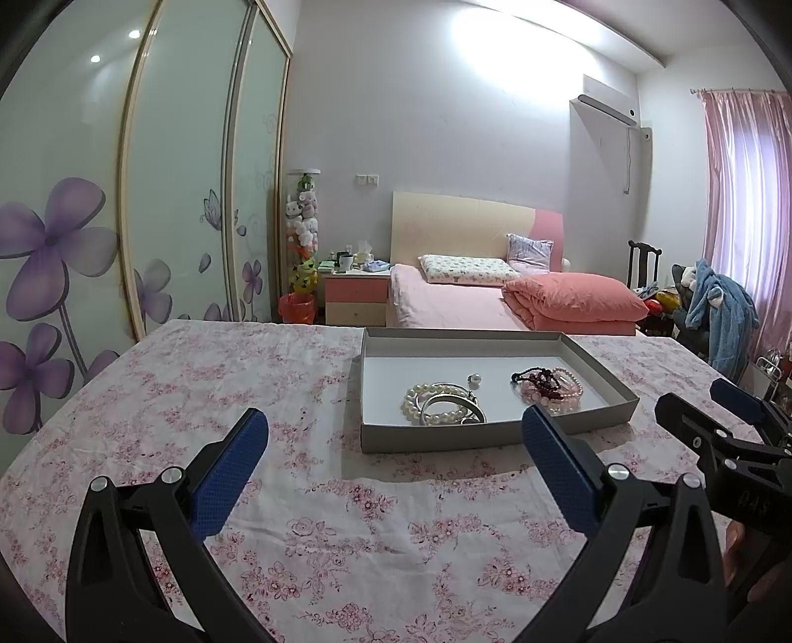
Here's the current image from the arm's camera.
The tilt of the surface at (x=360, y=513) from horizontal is 0°.
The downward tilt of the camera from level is 21°.
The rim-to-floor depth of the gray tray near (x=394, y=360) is 0.030 meters.
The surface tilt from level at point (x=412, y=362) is 3°.
